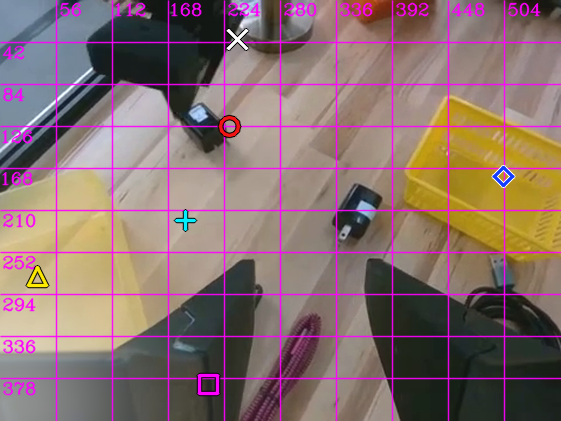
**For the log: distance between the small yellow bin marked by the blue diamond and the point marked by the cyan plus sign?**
Roughly 34 cm

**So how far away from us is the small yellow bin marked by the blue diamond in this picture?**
Roughly 41 cm

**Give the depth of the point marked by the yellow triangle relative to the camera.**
Roughly 35 cm

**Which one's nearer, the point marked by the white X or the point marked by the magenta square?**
The point marked by the magenta square

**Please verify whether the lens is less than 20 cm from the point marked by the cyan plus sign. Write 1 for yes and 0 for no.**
0

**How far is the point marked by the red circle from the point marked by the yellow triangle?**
Roughly 24 cm

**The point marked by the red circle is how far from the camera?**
Roughly 43 cm

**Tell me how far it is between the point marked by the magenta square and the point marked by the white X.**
Roughly 50 cm

